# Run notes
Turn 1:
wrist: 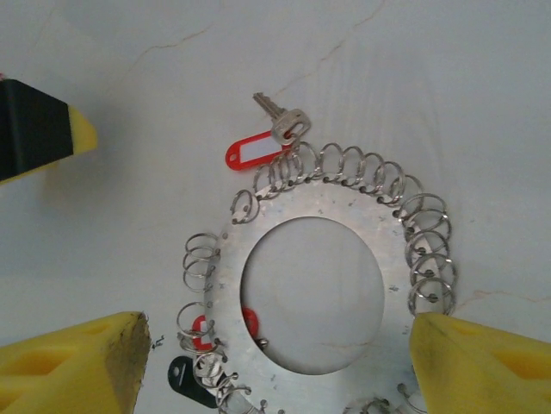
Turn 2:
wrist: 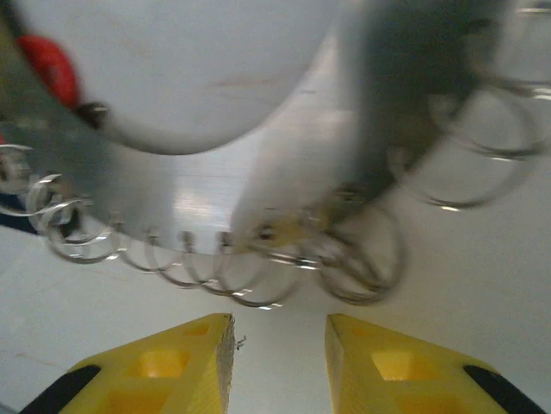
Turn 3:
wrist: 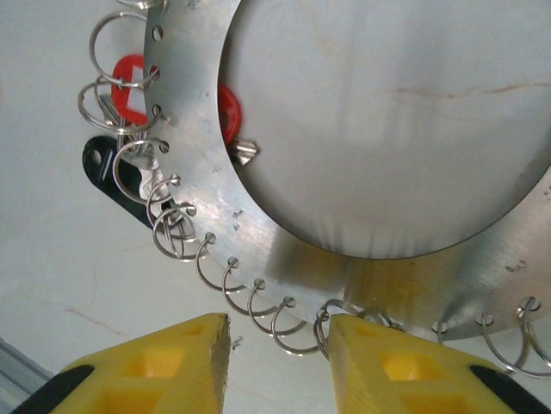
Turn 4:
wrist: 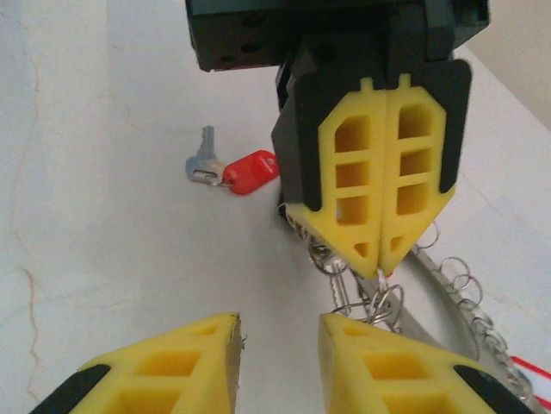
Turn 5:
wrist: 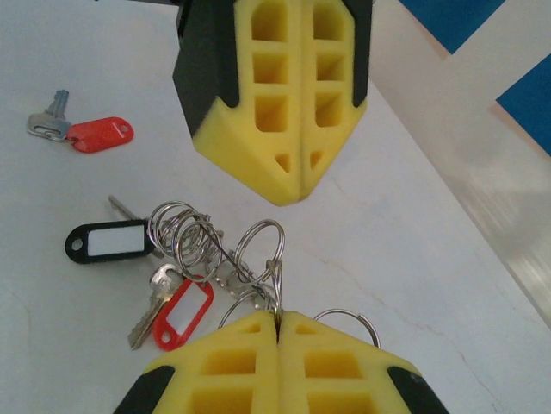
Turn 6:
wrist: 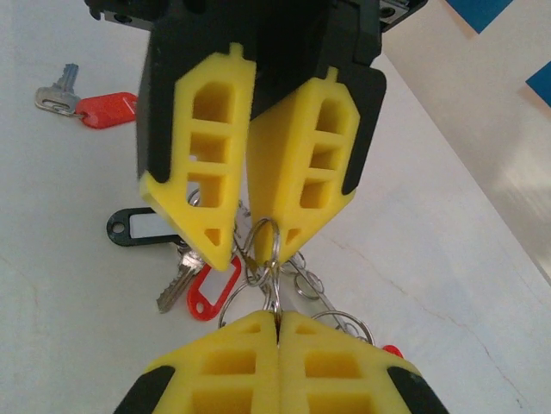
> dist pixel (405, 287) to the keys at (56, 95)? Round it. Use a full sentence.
The direct distance between pixel (405, 287) and the keys at (56, 95) works out to 0.29 metres.
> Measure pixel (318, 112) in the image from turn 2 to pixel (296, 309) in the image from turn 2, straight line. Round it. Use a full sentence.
Pixel (318, 112) in the image from turn 2 and pixel (296, 309) in the image from turn 2 sit about 0.06 metres from each other.
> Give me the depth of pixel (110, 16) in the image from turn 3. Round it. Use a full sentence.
The camera is separated from pixel (110, 16) in the image from turn 3 by 0.11 metres.
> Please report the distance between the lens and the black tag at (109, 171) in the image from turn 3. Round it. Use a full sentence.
The camera is separated from the black tag at (109, 171) in the image from turn 3 by 0.13 metres.
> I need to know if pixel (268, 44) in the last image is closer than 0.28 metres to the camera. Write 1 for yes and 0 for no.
1
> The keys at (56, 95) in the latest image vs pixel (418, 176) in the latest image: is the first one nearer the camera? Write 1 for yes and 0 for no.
1
